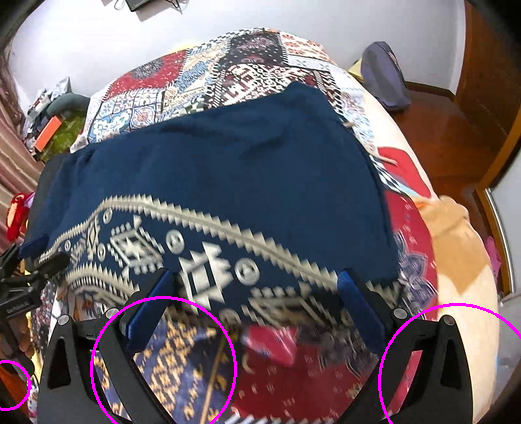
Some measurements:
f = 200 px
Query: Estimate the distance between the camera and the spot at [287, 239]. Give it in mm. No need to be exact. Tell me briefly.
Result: Close to 112mm.
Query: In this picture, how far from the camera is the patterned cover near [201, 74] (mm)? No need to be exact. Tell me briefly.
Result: I'd estimate 346mm.
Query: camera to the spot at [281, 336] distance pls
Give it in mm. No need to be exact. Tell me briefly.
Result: The depth is 126mm.
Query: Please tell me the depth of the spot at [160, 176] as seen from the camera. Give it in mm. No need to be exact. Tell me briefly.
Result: 133mm from the camera.
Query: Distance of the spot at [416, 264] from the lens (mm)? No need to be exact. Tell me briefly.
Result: 125mm or so.
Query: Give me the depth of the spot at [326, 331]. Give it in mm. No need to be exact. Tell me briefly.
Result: Around 123mm.
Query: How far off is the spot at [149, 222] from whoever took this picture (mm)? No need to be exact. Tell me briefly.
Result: About 120mm from the camera.
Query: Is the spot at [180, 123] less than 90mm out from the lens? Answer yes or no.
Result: no
